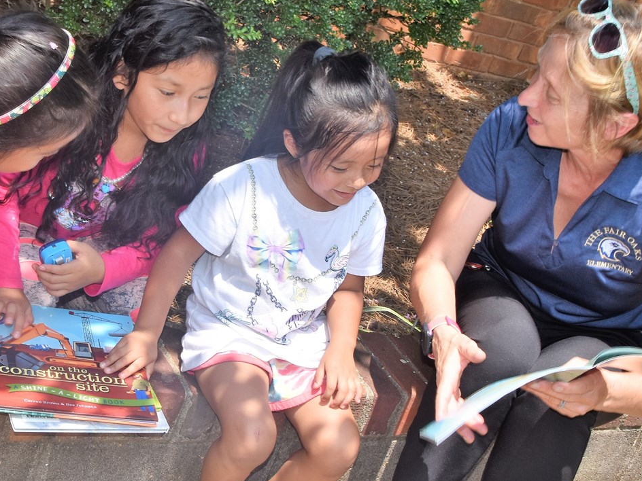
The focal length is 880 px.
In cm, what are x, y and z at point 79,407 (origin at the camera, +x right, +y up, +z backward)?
(-61, -43, -218)

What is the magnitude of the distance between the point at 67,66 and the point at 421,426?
1367 mm

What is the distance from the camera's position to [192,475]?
254cm

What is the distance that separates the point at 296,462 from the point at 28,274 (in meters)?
1.01

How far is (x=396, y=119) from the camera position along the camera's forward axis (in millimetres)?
2533

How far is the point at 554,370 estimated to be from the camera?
205cm

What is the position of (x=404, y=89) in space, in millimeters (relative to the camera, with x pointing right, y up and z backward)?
(451, 828, -4908)

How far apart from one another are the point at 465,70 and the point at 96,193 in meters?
3.21

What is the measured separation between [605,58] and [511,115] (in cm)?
41

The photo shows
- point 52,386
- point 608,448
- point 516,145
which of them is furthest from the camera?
point 608,448

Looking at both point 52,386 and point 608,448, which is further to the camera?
point 608,448

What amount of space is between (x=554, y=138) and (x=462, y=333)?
0.59 meters

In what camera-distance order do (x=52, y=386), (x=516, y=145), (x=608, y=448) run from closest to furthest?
(x=52, y=386) < (x=516, y=145) < (x=608, y=448)

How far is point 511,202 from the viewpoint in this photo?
2644 mm

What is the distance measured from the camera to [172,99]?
8.11 feet

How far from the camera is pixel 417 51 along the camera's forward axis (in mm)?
3573

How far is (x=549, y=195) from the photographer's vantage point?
2.60 meters

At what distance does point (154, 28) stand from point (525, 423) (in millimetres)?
1481

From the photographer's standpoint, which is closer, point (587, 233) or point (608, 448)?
point (587, 233)

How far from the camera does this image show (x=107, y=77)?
254 centimetres

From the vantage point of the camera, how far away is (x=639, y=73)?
231cm

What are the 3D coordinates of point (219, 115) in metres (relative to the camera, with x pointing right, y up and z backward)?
(-0.36, 0.44, -3.08)

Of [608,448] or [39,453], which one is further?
[608,448]
